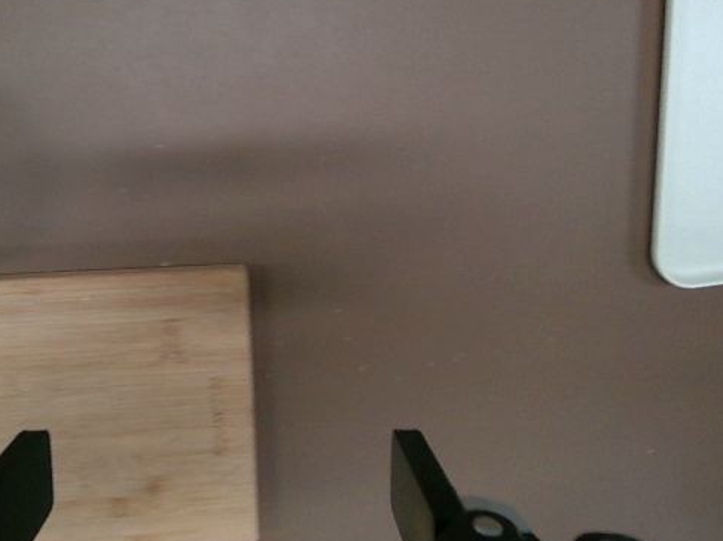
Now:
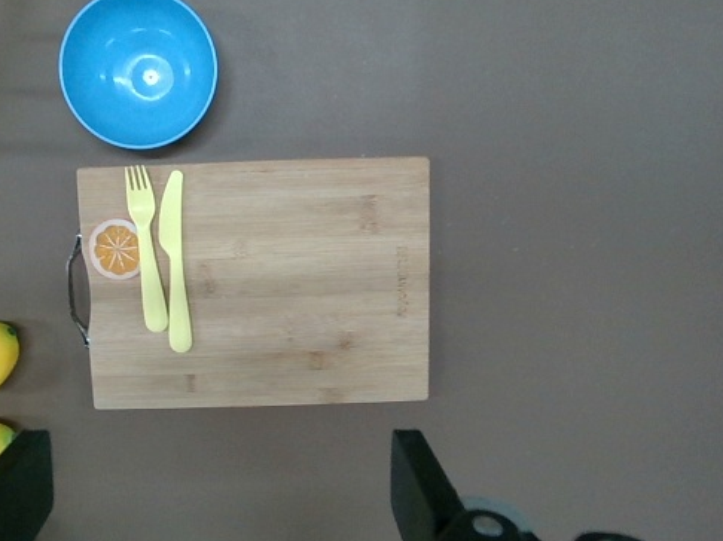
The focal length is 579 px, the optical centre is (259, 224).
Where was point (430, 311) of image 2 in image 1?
[259, 441]
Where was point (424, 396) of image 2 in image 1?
[253, 538]
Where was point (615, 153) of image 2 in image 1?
[484, 254]
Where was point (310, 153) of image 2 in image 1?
[95, 263]
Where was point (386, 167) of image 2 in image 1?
[190, 283]
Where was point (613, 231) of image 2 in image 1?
[480, 344]
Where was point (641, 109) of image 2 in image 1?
[518, 199]
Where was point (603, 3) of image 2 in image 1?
[473, 66]
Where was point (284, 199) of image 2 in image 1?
[61, 326]
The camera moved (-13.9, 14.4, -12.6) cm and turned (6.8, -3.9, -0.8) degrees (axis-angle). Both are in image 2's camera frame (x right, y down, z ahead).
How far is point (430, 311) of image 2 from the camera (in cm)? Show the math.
Match in image 1: (259, 441)
Lens distortion: small
With the camera's turn undone = (259, 441) rotated by (-6.8, 3.9, 0.8) degrees = (296, 524)
Disparity in y = 524 - 311 = 213 px
Pixels from centre = 524 - 224 = 300 px
Depth = (focal length · move down - pixels from centre · move ahead) / disparity = (579 · 14.4 - 300 · (-12.6)) / 213 = (8337.6 - (-3780)) / 213 = 12117.6 / 213 = 56.9 cm
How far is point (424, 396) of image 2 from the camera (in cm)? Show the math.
Match in image 1: (253, 538)
Lens distortion: small
With the camera's turn undone = (253, 538) rotated by (-6.8, 3.9, 0.8) degrees = (288, 634)
Disparity in y = 634 - 396 = 238 px
Pixels from centre = 634 - 224 = 410 px
Depth = (focal length · move down - pixels from centre · move ahead) / disparity = (579 · 14.4 - 410 · (-12.6)) / 238 = (8337.6 - (-5166)) / 238 = 13503.6 / 238 = 56.7 cm
